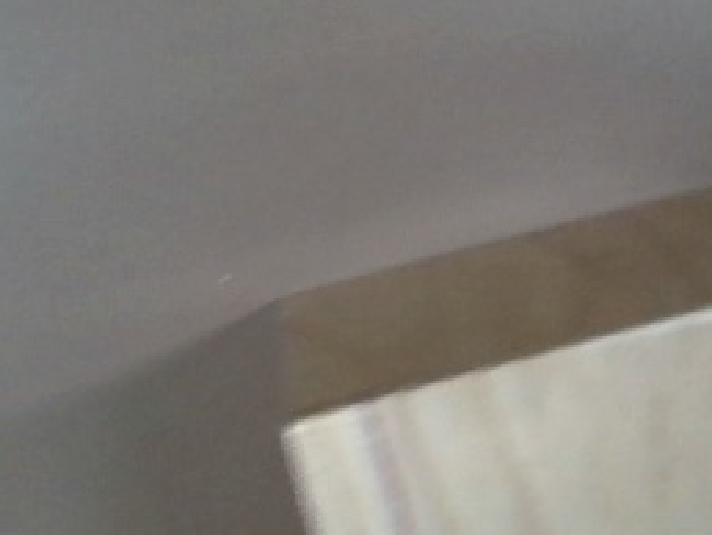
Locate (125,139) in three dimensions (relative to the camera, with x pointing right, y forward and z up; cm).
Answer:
(-11.3, 54.0, 6.3)

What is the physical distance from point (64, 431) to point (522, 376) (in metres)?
0.30

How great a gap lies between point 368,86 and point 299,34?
43 millimetres

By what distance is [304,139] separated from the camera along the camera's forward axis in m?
0.55

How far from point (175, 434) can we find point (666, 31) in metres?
0.33

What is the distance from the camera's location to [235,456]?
0.57 metres

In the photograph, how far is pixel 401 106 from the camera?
1.792 feet

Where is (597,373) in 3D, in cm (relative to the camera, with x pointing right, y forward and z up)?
(8.1, 35.4, -3.6)

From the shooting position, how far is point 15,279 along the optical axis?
0.55m

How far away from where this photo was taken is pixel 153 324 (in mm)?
556

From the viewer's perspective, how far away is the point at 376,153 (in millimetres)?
549

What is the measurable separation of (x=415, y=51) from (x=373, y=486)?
26.3 cm

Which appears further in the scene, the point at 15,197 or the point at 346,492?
the point at 15,197

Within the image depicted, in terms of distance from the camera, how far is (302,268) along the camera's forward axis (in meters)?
0.56

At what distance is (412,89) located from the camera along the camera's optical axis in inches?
21.47

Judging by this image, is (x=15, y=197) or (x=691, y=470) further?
(x=15, y=197)

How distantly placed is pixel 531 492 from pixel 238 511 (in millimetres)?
253

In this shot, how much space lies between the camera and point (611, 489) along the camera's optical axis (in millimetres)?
361

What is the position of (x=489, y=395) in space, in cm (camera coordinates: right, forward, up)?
(4.5, 35.3, -4.3)

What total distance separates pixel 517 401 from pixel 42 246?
0.947ft

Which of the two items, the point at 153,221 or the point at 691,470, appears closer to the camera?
the point at 691,470
